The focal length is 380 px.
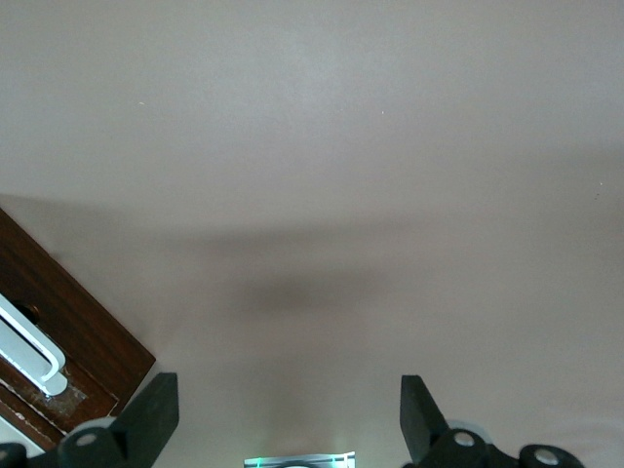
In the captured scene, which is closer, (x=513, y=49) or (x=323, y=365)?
(x=513, y=49)

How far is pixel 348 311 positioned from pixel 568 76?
18.08 inches

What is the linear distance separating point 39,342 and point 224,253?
9.80 inches

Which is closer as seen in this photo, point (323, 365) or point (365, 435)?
point (323, 365)

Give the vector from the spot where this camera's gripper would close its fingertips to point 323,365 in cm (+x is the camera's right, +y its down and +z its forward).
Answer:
(2.6, 15.9, 47.2)

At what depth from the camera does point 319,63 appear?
0.50 m

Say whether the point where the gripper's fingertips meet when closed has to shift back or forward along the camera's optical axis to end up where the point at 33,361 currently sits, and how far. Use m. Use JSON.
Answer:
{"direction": "forward", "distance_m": 0.264}

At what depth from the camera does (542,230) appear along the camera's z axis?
1.901 ft

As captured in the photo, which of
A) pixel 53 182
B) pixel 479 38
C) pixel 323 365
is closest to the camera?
pixel 479 38

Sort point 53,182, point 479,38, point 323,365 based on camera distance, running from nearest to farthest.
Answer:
1. point 479,38
2. point 53,182
3. point 323,365

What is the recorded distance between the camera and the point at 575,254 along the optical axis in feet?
1.94

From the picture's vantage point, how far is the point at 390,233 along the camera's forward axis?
22.56 inches

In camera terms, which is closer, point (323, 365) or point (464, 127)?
point (464, 127)

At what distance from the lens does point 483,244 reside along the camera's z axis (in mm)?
583

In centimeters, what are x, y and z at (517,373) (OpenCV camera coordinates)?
(35.2, 23.4, 65.3)

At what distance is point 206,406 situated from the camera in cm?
65.1

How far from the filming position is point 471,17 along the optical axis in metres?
0.49

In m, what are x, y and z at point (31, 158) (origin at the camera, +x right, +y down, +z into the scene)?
(-0.396, -0.113, 0.525)

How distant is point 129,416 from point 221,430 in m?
0.64

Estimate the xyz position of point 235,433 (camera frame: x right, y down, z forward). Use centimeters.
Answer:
(-14.1, 34.5, 67.0)

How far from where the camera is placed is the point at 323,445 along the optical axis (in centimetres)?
68.3

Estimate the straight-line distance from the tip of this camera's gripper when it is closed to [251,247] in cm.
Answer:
41.9

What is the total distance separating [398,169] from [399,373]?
347 millimetres

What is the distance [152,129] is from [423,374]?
1.892 ft

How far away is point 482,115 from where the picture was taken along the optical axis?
52.8 cm

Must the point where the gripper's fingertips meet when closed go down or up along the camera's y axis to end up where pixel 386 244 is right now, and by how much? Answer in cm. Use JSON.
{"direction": "up", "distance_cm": 4.5}

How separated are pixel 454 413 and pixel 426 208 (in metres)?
0.38
